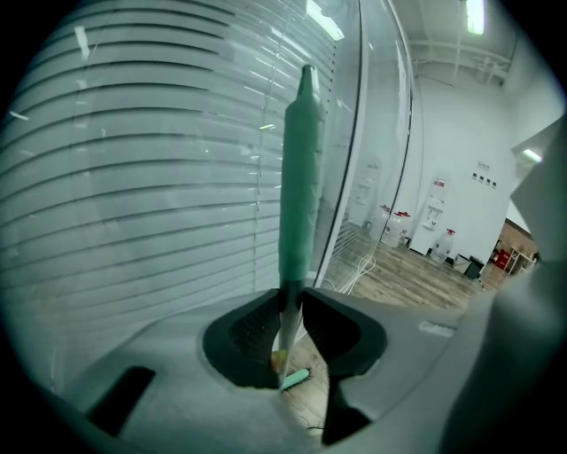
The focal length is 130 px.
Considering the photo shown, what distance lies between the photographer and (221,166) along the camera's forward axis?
0.12m

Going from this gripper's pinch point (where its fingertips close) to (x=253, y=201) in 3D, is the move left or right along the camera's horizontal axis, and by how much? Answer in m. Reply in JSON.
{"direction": "left", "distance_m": 0.049}

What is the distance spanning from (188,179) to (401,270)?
1855 mm

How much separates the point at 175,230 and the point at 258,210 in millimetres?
100

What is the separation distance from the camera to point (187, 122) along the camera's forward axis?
0.08m

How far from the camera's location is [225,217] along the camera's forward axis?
147 millimetres

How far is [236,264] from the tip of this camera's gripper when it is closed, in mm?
109

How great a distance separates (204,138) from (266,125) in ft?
0.24

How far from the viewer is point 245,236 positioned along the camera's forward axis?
0.18m

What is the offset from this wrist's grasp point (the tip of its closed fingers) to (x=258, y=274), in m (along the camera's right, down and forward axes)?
(-0.057, 0.034, 0.115)

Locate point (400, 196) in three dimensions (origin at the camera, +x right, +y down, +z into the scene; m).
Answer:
(1.909, -0.473, 1.809)

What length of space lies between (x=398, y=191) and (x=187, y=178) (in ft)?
8.65

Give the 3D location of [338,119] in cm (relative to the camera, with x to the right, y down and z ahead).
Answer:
(10.3, -20.6, 21.2)

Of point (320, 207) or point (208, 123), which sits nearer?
point (208, 123)

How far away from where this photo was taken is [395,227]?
171.2 centimetres

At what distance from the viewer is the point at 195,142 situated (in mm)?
95

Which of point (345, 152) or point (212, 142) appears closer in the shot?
point (212, 142)

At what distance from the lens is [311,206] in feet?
0.24

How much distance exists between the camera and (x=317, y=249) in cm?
31.8

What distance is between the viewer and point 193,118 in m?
0.09

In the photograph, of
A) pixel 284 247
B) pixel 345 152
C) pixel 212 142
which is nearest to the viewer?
pixel 284 247

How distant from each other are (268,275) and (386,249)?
2056mm

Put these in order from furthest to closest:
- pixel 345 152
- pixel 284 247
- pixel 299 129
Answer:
pixel 345 152
pixel 284 247
pixel 299 129

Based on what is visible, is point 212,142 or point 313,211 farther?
point 212,142

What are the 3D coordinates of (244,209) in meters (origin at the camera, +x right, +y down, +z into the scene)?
(-0.051, -0.019, 0.161)

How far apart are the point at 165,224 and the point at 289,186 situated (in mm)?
123

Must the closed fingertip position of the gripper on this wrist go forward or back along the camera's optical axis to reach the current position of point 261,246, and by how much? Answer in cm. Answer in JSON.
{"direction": "forward", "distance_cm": 9.6}
